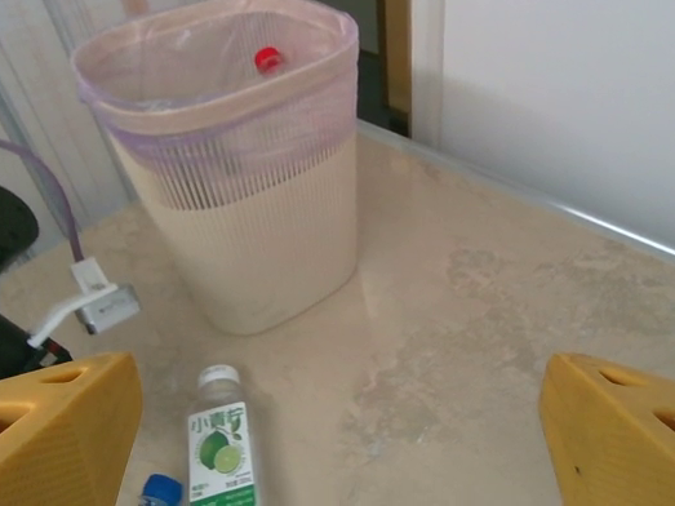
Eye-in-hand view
If the robot grabbed at the view's centre and missed the blue cap seen at [160, 487], which way should the next attempt move, left or right? Left.
Scanning sideways across the image, starting from which edge, right or left, would the lime bottle seen at [223, 457] turn up later? Right.
